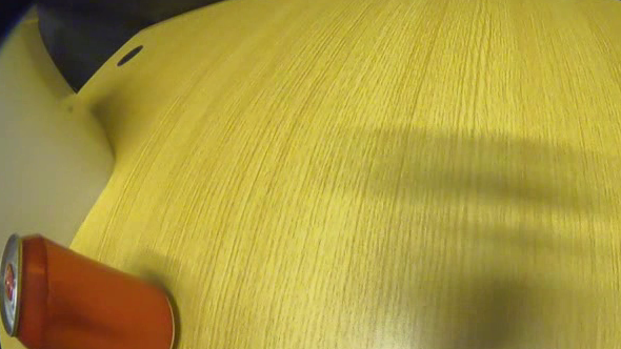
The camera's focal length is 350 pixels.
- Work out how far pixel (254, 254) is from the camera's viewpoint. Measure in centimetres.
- 18.0 cm
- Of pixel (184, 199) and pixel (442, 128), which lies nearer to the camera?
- Pixel (442, 128)
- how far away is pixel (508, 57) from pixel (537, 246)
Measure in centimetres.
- 17.1 cm
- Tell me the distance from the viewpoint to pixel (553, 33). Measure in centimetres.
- 22.2 cm
